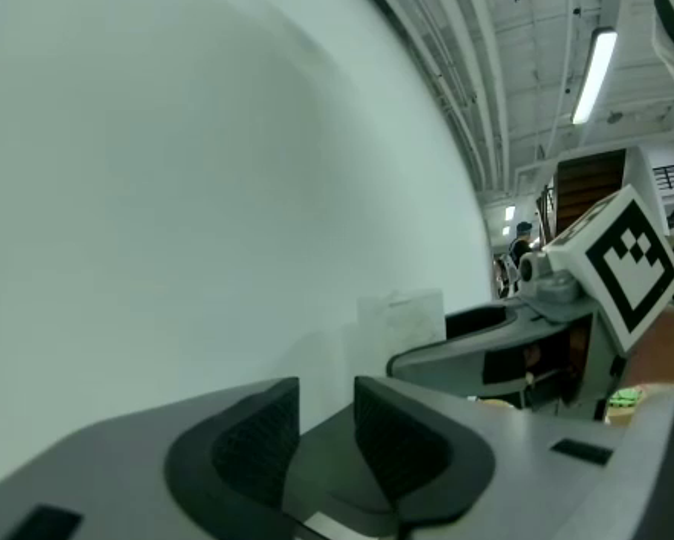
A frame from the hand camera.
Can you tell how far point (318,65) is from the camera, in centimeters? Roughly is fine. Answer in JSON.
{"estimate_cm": 25}

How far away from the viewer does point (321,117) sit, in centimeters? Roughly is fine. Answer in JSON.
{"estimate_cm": 24}

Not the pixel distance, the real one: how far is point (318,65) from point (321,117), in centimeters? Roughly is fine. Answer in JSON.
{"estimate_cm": 10}

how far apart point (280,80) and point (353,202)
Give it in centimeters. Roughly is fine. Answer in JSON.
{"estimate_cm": 15}

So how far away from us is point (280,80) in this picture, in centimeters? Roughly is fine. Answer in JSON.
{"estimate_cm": 19}

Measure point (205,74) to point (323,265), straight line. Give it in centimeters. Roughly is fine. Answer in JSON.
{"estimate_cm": 18}

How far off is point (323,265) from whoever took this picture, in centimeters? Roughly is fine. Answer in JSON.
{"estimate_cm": 21}

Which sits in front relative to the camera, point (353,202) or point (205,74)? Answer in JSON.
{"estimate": "point (205,74)"}

